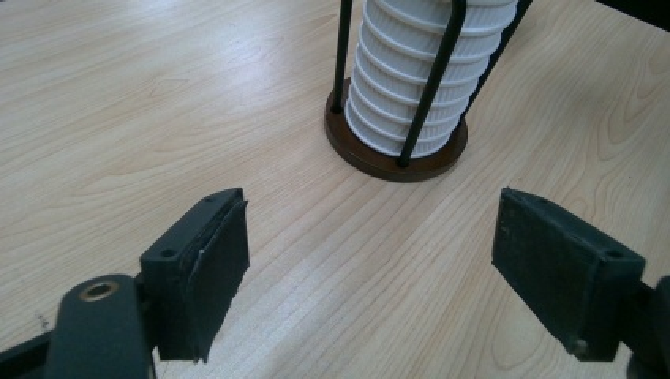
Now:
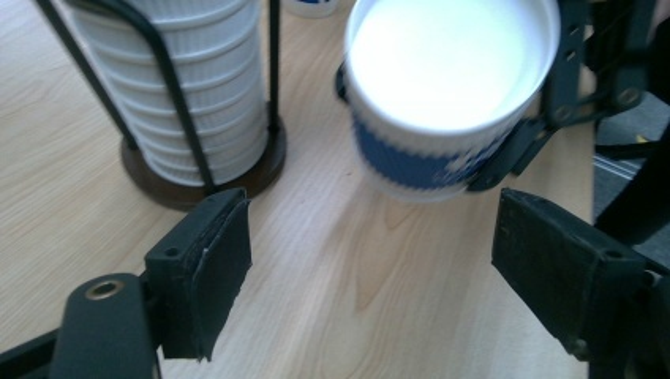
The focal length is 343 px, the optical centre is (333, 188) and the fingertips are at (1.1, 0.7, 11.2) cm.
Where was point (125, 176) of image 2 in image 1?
[323, 133]
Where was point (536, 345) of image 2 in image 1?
out of view
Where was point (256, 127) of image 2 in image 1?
[460, 112]
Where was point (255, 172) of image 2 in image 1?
[441, 155]
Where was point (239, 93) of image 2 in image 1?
[473, 76]
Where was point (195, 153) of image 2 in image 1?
[413, 123]
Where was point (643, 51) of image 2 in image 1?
out of view
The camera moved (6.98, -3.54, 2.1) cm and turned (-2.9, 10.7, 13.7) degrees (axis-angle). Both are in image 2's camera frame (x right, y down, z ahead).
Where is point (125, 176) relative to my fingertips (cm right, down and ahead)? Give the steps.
Same point in image 1: (323, 133)
Lens distortion: small
With the camera's turn undone = (323, 133) rotated by (2.9, -10.7, -13.7) degrees = (242, 125)
Disparity in x = 242 - 125 = 117 px
Pixels from centre = 242 - 333 = -91 px
Depth = (focal length * move right - pixels from centre * move ahead) / disparity = (343 * 6.98 - (-91) * 2.1) / 117 = (2394.14 - (-191.1)) / 117 = 2585.24 / 117 = 22.1 cm
Right of the camera ≈ -13.6 cm
Down from the camera ≈ -0.8 cm
Offset = (right, down, depth) - fingertips = (-13.6, -0.8, 22.1) - (1.1, 0.7, 11.2) = (-14.7, -1.5, 10.9) cm
Would closing now pinch that exact spot? no
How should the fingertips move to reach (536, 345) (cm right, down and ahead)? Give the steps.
Same point in image 1: out of view, so can't triangulate
Depth by eye ≈ 18.8 cm
Right of the camera = (x - centre x) * depth / focal length = (536 - 333) * 18.8 / 343 = 11.1 cm
Down from the camera = (y - centre y) * depth / focal length = (345 - 188) * 18.8 / 343 = 8.6 cm
Offset = (right, down, depth) - fingertips = (11.1, 8.6, 18.8) - (1.1, 0.7, 11.2) = (10.0, 7.9, 7.6) cm
Would closing now pinch that exact spot? no
